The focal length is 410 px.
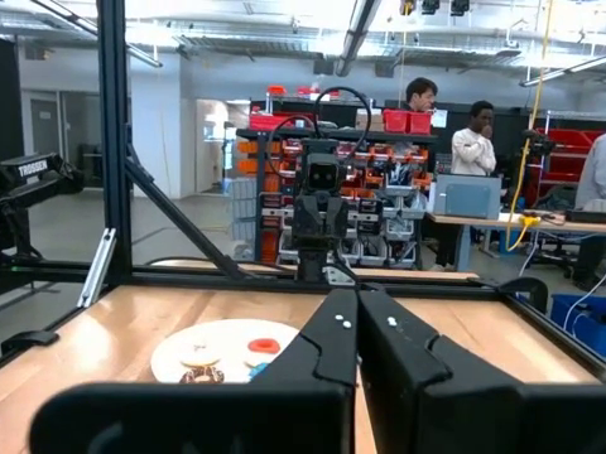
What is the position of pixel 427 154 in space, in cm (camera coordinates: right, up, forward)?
(68.2, 39.8, 222.2)

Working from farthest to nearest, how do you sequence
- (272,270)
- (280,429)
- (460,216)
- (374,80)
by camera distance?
(374,80), (460,216), (272,270), (280,429)

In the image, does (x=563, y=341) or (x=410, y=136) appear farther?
(x=410, y=136)

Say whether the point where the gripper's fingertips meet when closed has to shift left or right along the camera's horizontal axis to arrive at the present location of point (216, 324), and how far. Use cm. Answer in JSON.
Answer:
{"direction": "left", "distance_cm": 13.3}

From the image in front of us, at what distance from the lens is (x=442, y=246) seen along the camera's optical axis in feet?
7.84

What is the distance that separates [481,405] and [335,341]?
3.3 cm

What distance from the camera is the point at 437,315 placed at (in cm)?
67.5

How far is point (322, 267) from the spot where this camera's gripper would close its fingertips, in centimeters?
66.0

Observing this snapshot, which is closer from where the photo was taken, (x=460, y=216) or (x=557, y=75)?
(x=460, y=216)

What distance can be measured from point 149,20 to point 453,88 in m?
3.56

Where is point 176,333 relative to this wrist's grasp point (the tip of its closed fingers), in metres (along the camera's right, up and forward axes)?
(-0.176, -0.118, 0.418)

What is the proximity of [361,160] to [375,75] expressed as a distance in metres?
3.02

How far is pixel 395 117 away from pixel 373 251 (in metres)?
0.73

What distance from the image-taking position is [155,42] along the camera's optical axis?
4.87 meters

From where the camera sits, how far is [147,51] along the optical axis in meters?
5.00

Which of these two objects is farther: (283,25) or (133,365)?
(283,25)

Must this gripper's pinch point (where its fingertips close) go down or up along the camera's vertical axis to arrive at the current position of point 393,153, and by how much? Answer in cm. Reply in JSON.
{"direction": "up", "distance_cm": 42.0}

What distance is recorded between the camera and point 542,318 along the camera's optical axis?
0.65 m

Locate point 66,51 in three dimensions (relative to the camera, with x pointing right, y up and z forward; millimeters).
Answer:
(-2786, 2073, 4854)

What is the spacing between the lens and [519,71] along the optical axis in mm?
4648

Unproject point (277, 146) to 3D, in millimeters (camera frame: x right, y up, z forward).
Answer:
(-157, 490, 2510)

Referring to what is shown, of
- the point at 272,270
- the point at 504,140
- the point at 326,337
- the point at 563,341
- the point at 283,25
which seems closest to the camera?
the point at 326,337

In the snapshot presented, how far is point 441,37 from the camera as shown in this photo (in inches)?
177.20

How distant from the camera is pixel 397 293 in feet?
2.46

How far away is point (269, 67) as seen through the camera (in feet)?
16.43

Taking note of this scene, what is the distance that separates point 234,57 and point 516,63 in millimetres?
3291

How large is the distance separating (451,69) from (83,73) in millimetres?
4321
